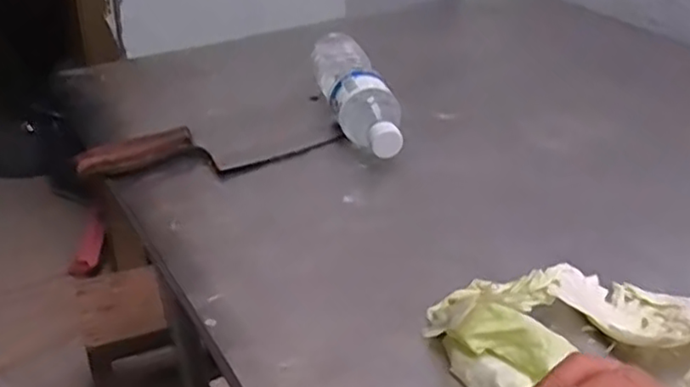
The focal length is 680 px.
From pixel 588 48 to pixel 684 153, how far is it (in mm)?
262

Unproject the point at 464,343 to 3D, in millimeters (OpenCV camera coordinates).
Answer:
(79, 100, 450)

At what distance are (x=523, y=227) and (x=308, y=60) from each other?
0.367 meters

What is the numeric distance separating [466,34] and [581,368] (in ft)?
2.447

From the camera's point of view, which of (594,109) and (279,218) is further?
(594,109)

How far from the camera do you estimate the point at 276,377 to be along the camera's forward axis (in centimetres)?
45.6

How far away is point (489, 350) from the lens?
0.447 metres

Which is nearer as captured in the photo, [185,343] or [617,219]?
[617,219]

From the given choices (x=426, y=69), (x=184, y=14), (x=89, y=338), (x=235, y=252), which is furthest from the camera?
(x=184, y=14)

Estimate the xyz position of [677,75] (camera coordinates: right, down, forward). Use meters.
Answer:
(0.420, -0.150, 0.856)

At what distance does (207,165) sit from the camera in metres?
0.687

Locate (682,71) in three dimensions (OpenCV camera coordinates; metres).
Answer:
(0.431, -0.155, 0.864)

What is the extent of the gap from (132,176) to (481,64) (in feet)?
1.594

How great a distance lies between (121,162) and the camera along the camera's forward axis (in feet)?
2.242

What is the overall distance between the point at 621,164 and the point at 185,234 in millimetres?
447

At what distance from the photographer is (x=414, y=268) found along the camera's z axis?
1.839ft

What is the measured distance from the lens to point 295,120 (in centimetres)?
77.4

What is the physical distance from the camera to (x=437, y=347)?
18.75 inches

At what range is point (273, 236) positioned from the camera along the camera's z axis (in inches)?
23.50

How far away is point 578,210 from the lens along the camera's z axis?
0.635 meters

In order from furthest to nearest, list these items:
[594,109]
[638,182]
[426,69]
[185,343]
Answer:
[185,343] > [426,69] > [594,109] > [638,182]

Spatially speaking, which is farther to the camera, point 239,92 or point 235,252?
point 239,92

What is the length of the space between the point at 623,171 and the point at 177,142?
0.461 metres
